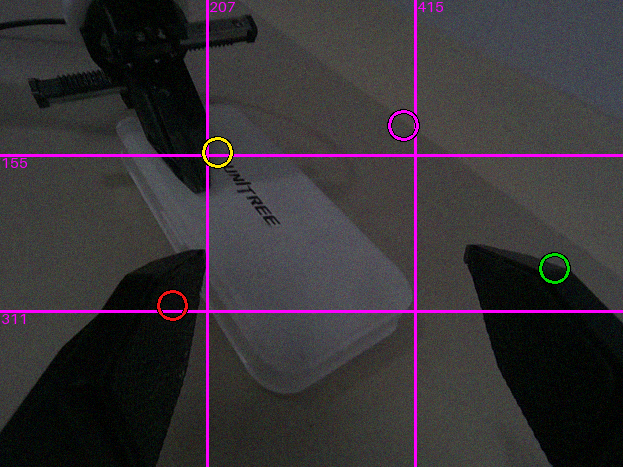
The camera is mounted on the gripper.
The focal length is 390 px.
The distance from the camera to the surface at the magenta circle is 39.0 cm.
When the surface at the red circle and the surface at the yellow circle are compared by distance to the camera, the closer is the surface at the red circle.
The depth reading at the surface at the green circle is 7.5 cm.
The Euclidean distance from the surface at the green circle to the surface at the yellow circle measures 19.7 cm.
